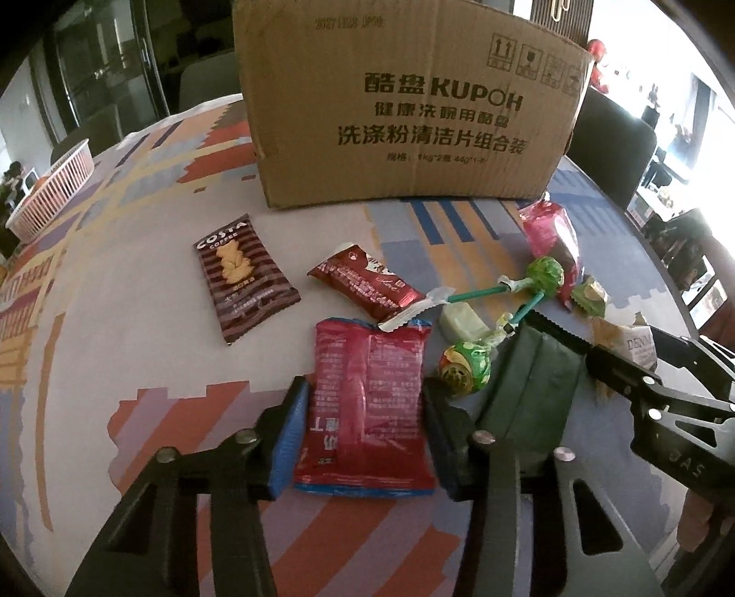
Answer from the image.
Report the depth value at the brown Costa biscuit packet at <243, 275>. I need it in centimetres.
15.1 centimetres
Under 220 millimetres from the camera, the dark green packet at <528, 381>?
yep
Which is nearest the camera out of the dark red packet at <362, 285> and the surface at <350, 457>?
the surface at <350, 457>
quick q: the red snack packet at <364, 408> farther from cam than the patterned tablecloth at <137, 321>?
nope
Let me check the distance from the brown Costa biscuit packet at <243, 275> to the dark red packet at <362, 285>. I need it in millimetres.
70 millimetres
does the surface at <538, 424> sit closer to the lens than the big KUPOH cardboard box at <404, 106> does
yep
